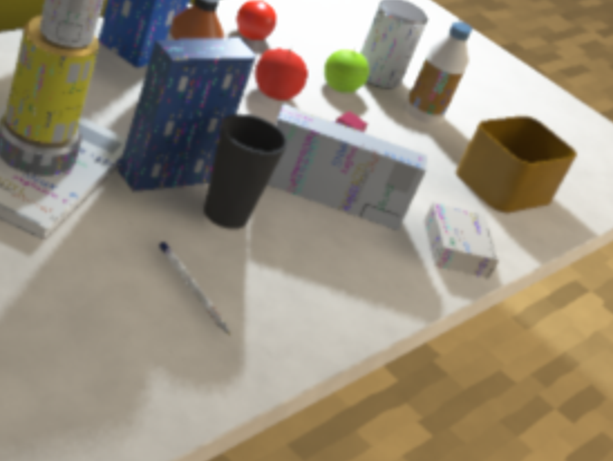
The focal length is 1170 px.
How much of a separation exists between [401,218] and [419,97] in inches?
11.40

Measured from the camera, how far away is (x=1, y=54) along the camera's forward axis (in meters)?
1.371

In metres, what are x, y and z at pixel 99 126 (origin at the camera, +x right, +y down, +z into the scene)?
(-0.230, -0.116, 1.290)

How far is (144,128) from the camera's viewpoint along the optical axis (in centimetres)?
120.4

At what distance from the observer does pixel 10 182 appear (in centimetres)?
115.6

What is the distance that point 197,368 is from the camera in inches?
41.58

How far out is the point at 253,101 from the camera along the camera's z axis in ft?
4.852

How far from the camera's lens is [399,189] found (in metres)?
1.316

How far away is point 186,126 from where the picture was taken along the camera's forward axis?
121.8 cm

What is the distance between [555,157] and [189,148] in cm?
52.3

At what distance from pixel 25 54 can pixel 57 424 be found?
0.374 meters

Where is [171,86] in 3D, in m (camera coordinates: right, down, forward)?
(-0.136, -0.145, 1.168)

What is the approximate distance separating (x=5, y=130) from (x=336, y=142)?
36.0 centimetres

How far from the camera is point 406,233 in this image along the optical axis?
134.8cm

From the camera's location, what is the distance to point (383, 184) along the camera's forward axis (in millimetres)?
1315

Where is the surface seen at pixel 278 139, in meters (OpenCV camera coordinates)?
(-0.029, -0.095, 1.224)
